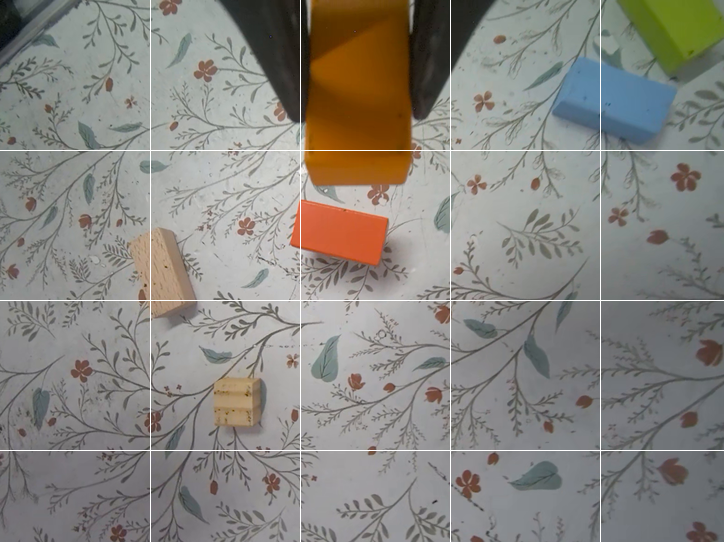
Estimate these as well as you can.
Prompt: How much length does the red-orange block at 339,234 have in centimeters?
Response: 6.0

